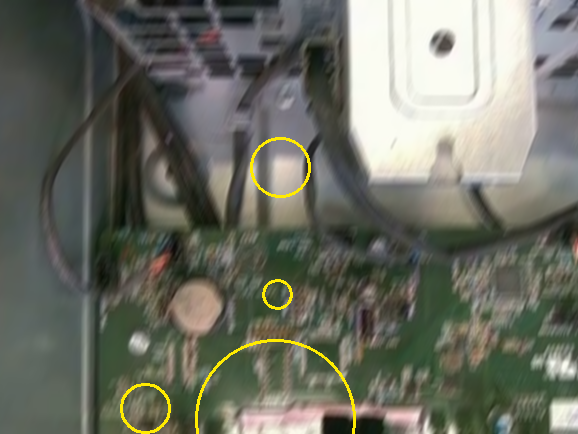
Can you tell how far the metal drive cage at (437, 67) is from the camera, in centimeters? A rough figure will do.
The range from the camera to the metal drive cage at (437, 67) is 14 cm.

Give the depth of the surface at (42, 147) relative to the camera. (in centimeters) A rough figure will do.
In camera coordinates, the surface at (42, 147) has a depth of 19 cm.

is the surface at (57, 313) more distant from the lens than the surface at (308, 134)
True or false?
False

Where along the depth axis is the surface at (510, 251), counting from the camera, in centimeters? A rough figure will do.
The surface at (510, 251) lies at roughly 22 cm from the camera.

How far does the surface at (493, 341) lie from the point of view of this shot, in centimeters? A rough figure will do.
The distance between the lens and the surface at (493, 341) is 22 cm.

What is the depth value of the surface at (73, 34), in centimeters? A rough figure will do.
The depth of the surface at (73, 34) is 21 cm.

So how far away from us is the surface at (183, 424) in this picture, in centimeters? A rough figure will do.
Seen from the camera, the surface at (183, 424) lies at a depth of 22 cm.

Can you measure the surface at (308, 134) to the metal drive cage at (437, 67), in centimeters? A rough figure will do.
The metal drive cage at (437, 67) lies at a distance from the surface at (308, 134) of about 10 cm.

